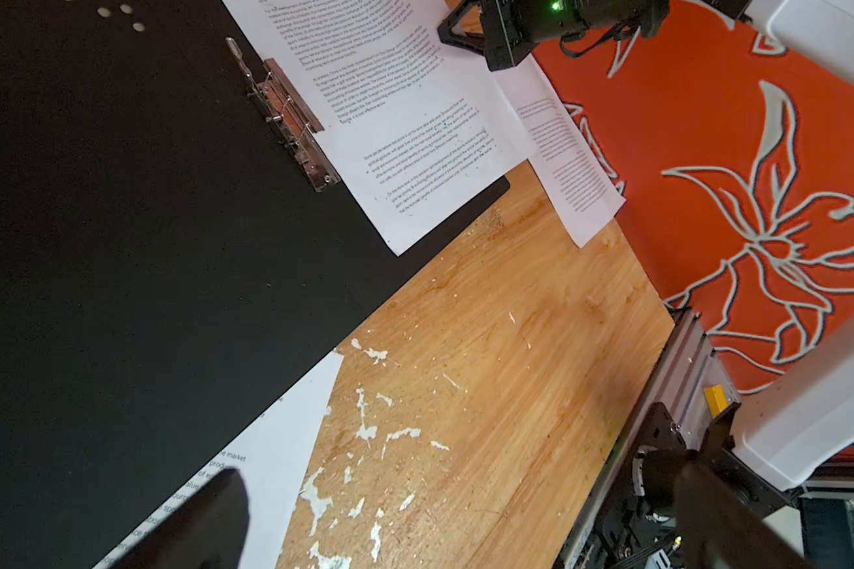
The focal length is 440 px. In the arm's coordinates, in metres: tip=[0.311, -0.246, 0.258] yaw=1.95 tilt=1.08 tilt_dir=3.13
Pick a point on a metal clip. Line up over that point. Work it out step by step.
Metal clip: at (294, 123)
Going straight down, the gripper lands at: (219, 492)
Offset right in the picture ≈ -0.002 m
Offset up in the picture ≈ 0.265 m
Picture right, in the arm's axes = (cos(yaw), sin(yaw)) = (cos(1.95), sin(1.95)) = (-0.370, 0.929)
Picture up, in the arm's axes = (-sin(yaw), cos(yaw)) = (-0.929, -0.370)
Move = offset right × picture right + offset up × picture up = -0.002 × (-0.370, 0.929) + 0.265 × (-0.929, -0.370) = (-0.245, -0.100) m
Target = tip + move = (0.311, -0.246) + (-0.245, -0.100) = (0.066, -0.346) m
Distance to move = √((-0.245)² + (-0.100)²) = 0.265 m
Lined up before moving (within 0.02 m)? 0.265 ≥ 0.02, so no
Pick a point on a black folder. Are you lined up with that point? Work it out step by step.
Black folder: at (93, 267)
Going straight down, the gripper lands at: (219, 492)
Offset right in the picture ≈ -0.096 m
Offset up in the picture ≈ 0.113 m
Picture right, in the arm's axes = (cos(yaw), sin(yaw)) = (cos(1.95), sin(1.95)) = (-0.370, 0.929)
Picture up, in the arm's axes = (-sin(yaw), cos(yaw)) = (-0.929, -0.370)
Move = offset right × picture right + offset up × picture up = -0.096 × (-0.370, 0.929) + 0.113 × (-0.929, -0.370) = (-0.069, -0.131) m
Target = tip + move = (0.311, -0.246) + (-0.069, -0.131) = (0.242, -0.377) m
Distance to move = √((-0.069)² + (-0.131)²) = 0.148 m
Lined up (within 0.02 m)? 0.148 ≥ 0.02, so no
